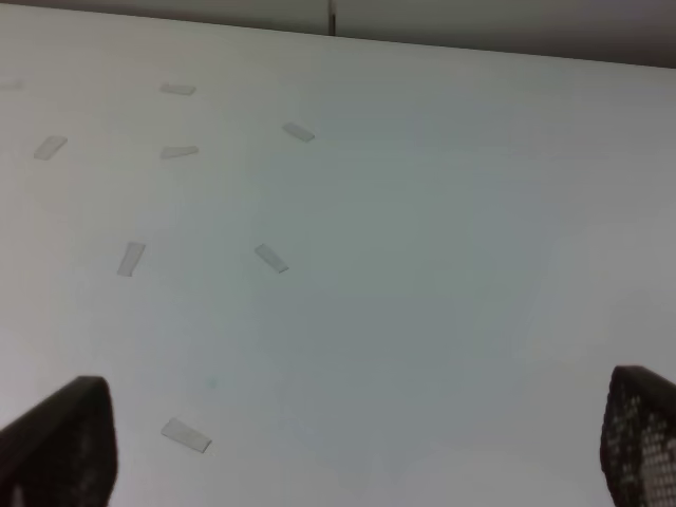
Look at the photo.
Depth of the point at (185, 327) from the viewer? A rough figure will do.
442 millimeters

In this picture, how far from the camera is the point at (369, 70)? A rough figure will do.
653 millimeters

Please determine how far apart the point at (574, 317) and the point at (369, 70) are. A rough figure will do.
332 millimeters

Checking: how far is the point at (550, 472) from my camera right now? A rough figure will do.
378 millimeters

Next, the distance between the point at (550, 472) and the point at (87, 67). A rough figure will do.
551 millimeters

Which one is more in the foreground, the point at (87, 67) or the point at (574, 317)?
the point at (574, 317)

